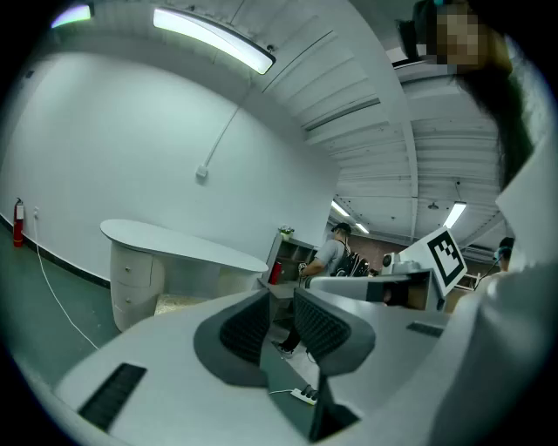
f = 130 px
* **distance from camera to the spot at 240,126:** 1.21 m
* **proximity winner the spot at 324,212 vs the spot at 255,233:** the spot at 255,233
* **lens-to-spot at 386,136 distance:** 1.20 m
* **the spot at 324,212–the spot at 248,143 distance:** 1.52 m
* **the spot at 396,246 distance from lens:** 3.96 m
